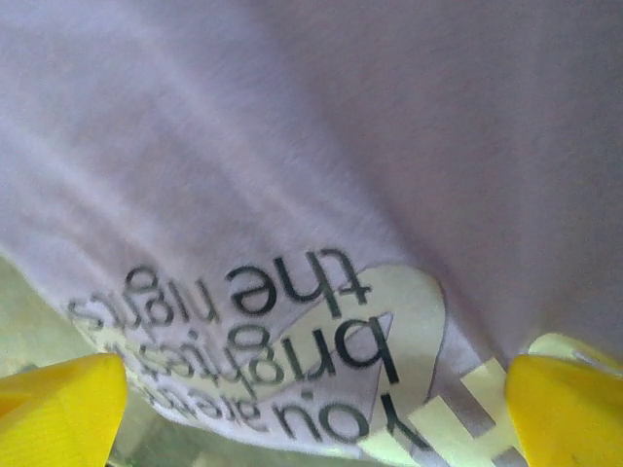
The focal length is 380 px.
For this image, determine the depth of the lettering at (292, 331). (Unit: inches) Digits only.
4.6
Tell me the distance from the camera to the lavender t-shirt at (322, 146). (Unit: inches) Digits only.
4.0
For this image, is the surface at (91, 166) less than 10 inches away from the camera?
Yes.
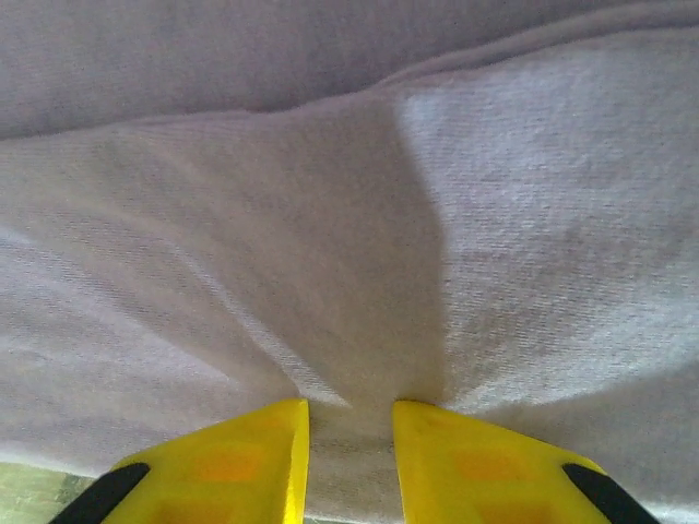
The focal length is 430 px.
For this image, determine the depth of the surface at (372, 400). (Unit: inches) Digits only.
3.5
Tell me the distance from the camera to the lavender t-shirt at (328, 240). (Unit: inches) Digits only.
2.8
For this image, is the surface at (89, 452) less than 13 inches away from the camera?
Yes.
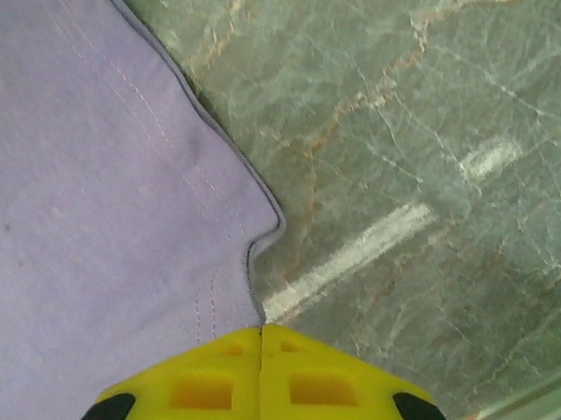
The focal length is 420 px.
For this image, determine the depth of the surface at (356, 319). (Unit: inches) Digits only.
6.6
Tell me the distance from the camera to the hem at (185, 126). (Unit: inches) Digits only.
5.7
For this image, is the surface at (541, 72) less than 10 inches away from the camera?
Yes.
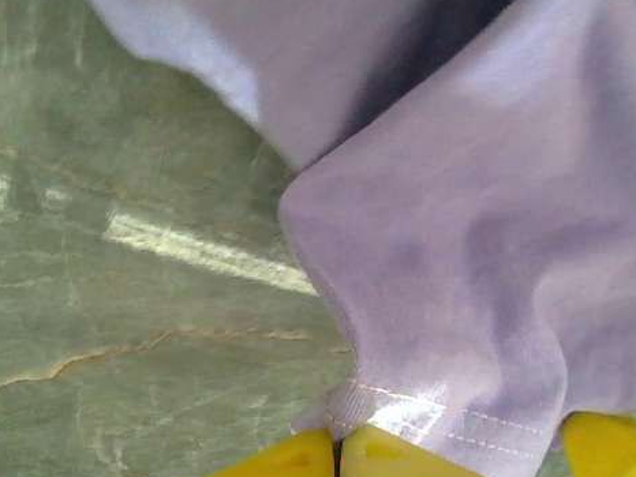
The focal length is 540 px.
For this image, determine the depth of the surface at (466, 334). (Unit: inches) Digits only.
5.8
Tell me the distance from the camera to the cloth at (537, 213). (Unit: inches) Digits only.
6.2
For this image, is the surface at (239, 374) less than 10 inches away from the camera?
Yes.
